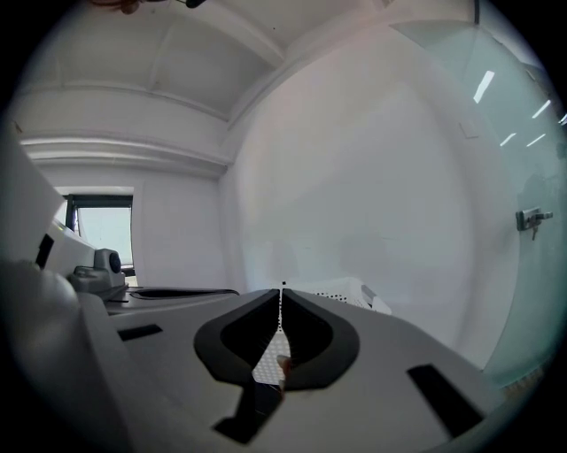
depth to the spot at pixel (199, 135): 153.7 cm
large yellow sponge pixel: not in this picture
basket pixel: (350, 290)
the spot at pixel (235, 267) or the spot at pixel (261, 188) in front: the spot at pixel (261, 188)
